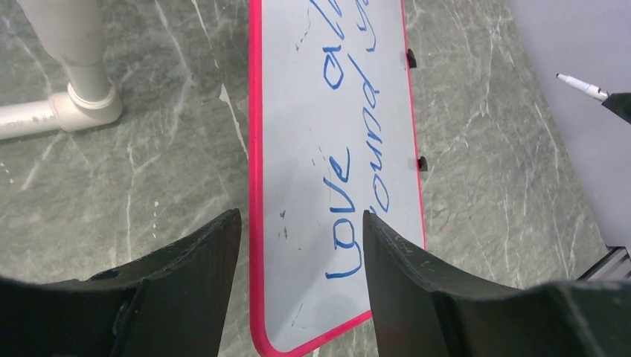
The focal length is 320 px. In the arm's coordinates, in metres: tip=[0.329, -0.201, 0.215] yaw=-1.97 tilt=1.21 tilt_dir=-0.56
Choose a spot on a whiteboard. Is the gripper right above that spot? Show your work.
Whiteboard: at (334, 169)
Where the gripper would land: (283, 225)
Offset right in the image ≈ 0.046 m
Offset up in the image ≈ 0.048 m
Image right, in the arm's axes = (cos(yaw), sin(yaw)) = (cos(-1.97), sin(-1.97)) = (-0.389, -0.921)
Image up, in the arm's axes = (-sin(yaw), cos(yaw)) = (0.921, -0.389)
Move = offset right × image right + offset up × image up = 0.046 × (-0.389, -0.921) + 0.048 × (0.921, -0.389) = (0.026, -0.061) m
New position = tip + move = (0.329, -0.201) + (0.026, -0.061) = (0.355, -0.262) m
Distance to move = √(0.026² + (-0.061)²) = 0.066 m
Lined up (within 0.02 m)? 0.066 ≥ 0.02, so no
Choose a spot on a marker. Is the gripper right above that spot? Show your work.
Marker: at (588, 88)
Where the gripper would land: (283, 225)
Offset right in the image ≈ 0.297 m
Offset up in the image ≈ 0.151 m
Image right, in the arm's axes = (cos(yaw), sin(yaw)) = (cos(-1.97), sin(-1.97)) = (-0.389, -0.921)
Image up, in the arm's axes = (-sin(yaw), cos(yaw)) = (0.921, -0.389)
Move = offset right × image right + offset up × image up = 0.297 × (-0.389, -0.921) + 0.151 × (0.921, -0.389) = (0.024, -0.332) m
New position = tip + move = (0.329, -0.201) + (0.024, -0.332) = (0.353, -0.533) m
Distance to move = √(0.024² + (-0.332)²) = 0.333 m
Lined up (within 0.02 m)? 0.333 ≥ 0.02, so no
